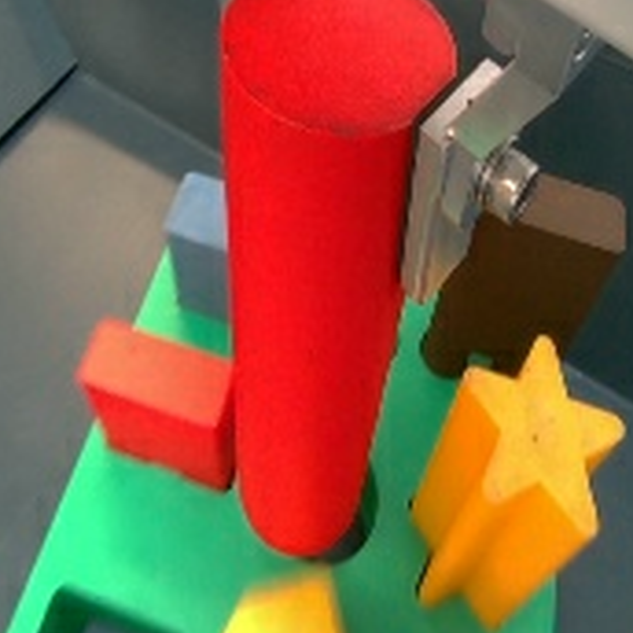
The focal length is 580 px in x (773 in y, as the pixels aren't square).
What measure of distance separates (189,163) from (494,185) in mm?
352

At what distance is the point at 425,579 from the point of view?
0.834 feet

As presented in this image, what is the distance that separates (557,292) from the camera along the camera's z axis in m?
0.244

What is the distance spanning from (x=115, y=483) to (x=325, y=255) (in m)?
0.189

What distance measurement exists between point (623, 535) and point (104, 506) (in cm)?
28.4

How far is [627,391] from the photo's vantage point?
0.364 m

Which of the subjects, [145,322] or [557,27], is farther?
[145,322]

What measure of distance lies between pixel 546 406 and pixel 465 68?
0.187 metres

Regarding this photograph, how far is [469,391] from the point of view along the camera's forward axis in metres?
0.195

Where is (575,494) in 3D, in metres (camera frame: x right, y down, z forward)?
(0.081, 0.042, 0.179)

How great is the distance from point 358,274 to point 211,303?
18.4 cm

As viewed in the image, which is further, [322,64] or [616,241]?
[616,241]

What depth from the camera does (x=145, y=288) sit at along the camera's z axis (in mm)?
384

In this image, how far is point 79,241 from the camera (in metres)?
0.397

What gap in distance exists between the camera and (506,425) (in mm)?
188

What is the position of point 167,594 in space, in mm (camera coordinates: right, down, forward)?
(-66, 92, 257)

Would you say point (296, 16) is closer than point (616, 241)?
Yes

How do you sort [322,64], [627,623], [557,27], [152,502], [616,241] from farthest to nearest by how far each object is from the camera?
1. [627,623]
2. [152,502]
3. [616,241]
4. [322,64]
5. [557,27]

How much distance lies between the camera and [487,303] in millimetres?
262

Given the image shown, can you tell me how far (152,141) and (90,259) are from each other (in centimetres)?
9.2

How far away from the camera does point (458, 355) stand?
294mm

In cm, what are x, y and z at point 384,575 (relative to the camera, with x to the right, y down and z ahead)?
(3.1, 8.9, 26.5)

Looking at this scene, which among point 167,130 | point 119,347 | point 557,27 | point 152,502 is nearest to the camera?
point 557,27
